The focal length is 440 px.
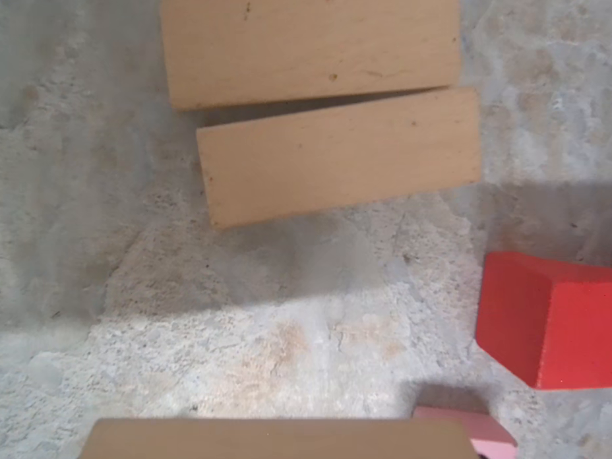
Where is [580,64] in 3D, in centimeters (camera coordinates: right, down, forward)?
(8.2, -4.6, 14.0)

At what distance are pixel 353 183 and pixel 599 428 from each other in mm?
132

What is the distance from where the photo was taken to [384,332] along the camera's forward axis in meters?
0.14

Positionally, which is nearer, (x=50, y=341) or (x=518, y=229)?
(x=50, y=341)

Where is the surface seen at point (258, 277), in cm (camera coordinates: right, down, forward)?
(-1.5, 1.4, 13.3)

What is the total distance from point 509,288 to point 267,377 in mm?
77

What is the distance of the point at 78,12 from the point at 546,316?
142 millimetres

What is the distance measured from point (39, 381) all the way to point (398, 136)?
12.1 centimetres

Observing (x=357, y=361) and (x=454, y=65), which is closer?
(x=454, y=65)

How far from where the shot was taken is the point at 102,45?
0.368 feet

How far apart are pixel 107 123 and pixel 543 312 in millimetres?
126

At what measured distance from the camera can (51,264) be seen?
12.0 centimetres

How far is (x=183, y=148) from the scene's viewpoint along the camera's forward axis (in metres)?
0.12

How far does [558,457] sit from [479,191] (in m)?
0.10

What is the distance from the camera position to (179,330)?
0.430ft

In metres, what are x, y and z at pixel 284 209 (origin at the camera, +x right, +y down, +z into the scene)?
(-0.006, -0.005, 0.116)

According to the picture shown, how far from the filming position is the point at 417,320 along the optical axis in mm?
146

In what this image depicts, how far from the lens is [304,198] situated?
0.12 m

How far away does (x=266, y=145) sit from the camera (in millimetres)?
112

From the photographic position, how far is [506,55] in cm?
13.5

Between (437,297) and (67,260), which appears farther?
(437,297)
